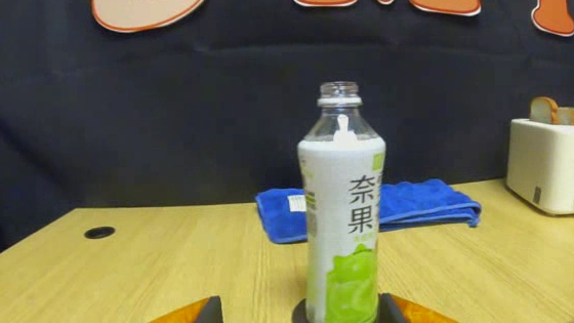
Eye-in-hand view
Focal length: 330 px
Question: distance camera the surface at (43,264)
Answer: 35.7 cm.

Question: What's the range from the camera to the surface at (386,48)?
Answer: 55.8 cm.

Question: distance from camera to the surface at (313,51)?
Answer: 55.8 cm.

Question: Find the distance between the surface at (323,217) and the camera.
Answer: 21.8 cm.

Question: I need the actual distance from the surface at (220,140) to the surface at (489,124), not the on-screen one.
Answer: 54.8 cm.

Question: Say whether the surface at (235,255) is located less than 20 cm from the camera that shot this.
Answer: No.

